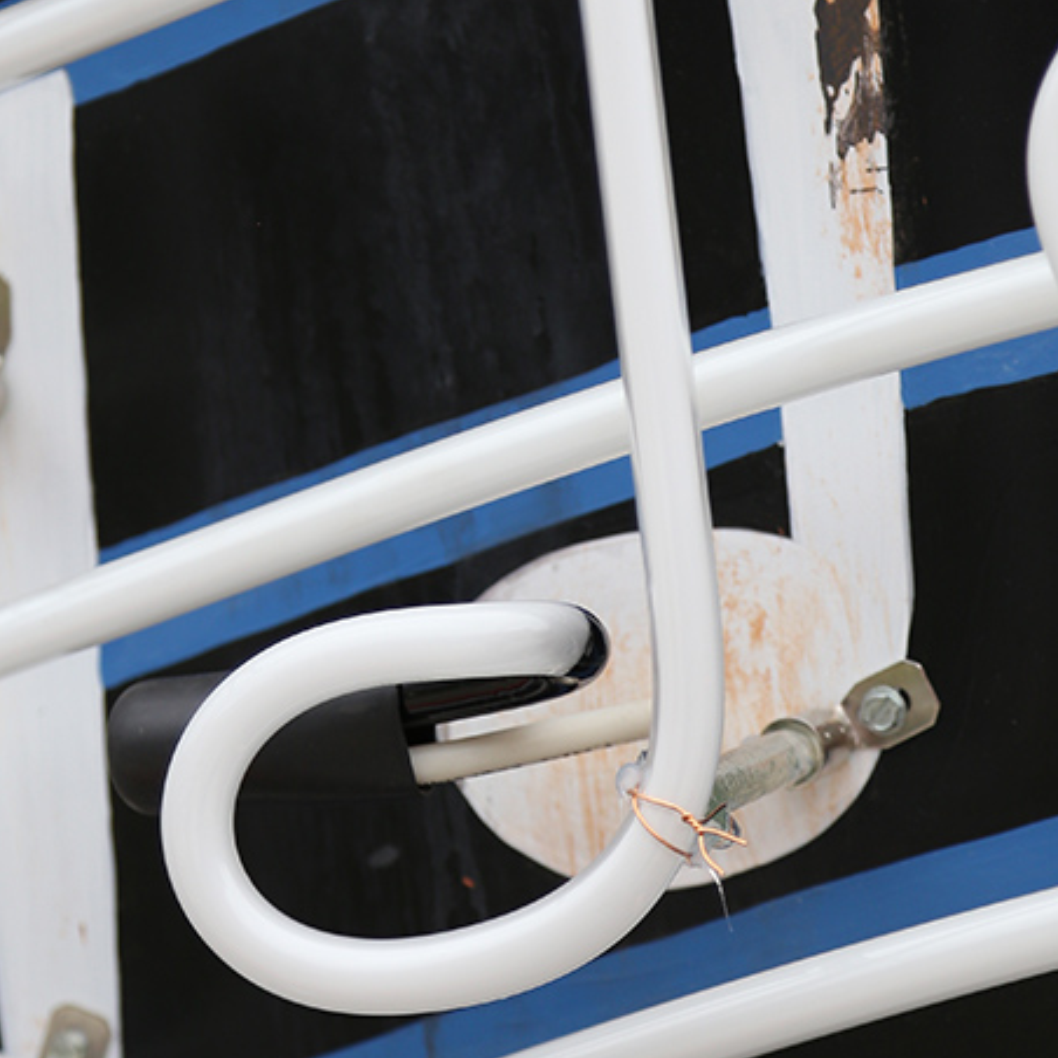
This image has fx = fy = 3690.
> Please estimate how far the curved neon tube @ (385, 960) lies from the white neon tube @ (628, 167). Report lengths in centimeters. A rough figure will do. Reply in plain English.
Somewhere around 15cm.
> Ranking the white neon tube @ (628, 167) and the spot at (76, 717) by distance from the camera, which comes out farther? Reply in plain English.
I think the spot at (76, 717).
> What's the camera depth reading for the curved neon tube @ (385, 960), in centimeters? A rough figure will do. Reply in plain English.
It's roughly 67cm from the lens.
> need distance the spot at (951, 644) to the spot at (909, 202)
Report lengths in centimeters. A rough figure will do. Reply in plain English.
About 9cm, straight-line.
